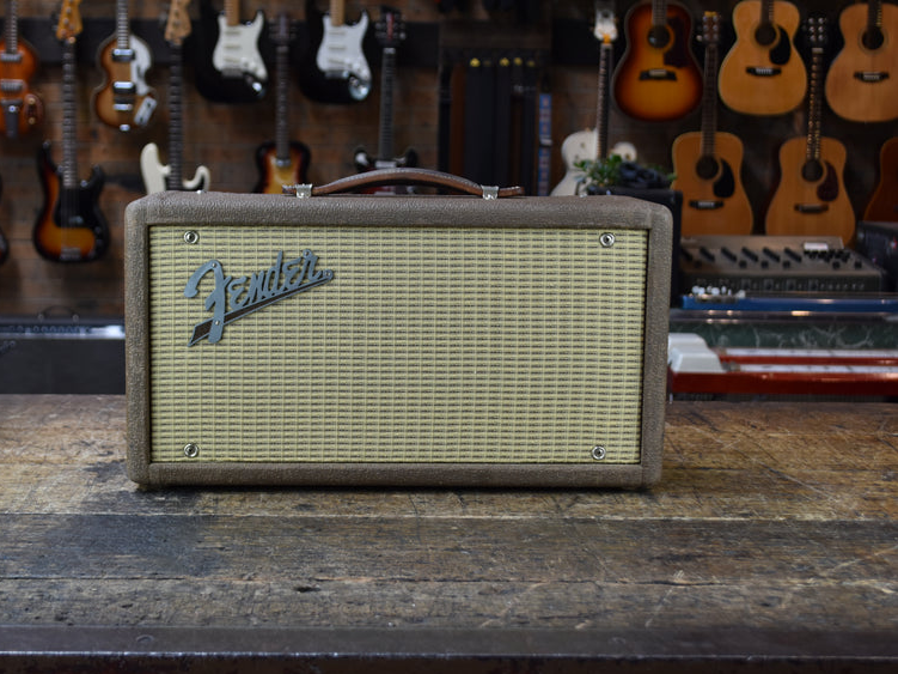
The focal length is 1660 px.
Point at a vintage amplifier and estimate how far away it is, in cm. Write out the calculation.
Pixel: (393, 340)
Edges: (130, 340), (666, 340)
Span in the image = 666 - 130 = 536 px
True span ≈ 47.9 cm
Distance = focal length · true span / span in the image = 1660 · 47.9 / 536 = 148.3 cm
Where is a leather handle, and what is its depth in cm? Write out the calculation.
Pixel: (403, 181)
Edges: (286, 186), (520, 186)
Span in the image = 520 - 286 = 234 px
True span ≈ 21.1 cm
Distance = focal length · true span / span in the image = 1660 · 21.1 / 234 = 149.7 cm
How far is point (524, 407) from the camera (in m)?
1.496
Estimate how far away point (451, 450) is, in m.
1.492
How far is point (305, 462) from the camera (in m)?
1.489
